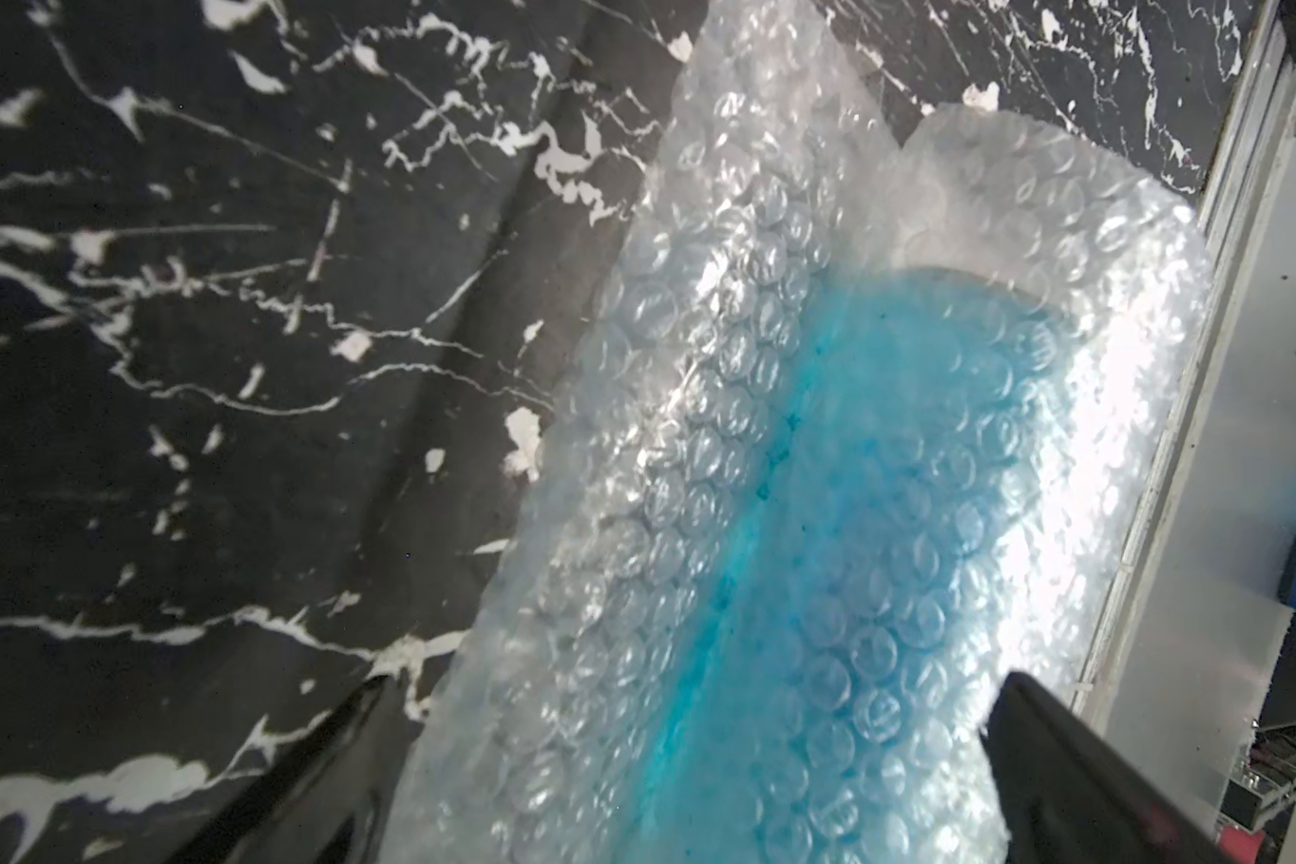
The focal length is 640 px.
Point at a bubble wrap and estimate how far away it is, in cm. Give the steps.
Position in the image: (817, 311)
Edges: (552, 427), (1090, 641)
Size in pixels = sqrt((1090 - 552)^2 + (641 - 427)^2) = 579 px
True size ≈ 12.7 cm
Distance = focal length * true size / size in pixels = 640 * 12.7 / 579 = 14.0 cm
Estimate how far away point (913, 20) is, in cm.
16.6
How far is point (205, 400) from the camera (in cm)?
9.4
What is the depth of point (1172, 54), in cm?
25.9
